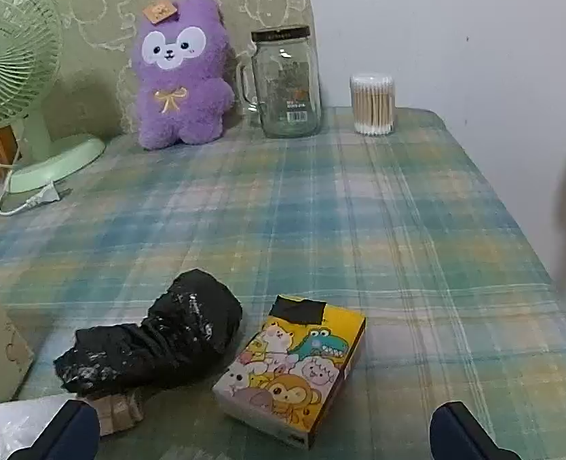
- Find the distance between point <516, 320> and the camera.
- 22.7 centimetres or so.
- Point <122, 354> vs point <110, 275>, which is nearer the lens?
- Point <122, 354> sits closer.
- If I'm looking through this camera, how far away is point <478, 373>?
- 19.8 centimetres.
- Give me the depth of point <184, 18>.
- Somewhere near 51.5 centimetres.
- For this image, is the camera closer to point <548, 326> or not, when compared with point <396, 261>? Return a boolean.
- true
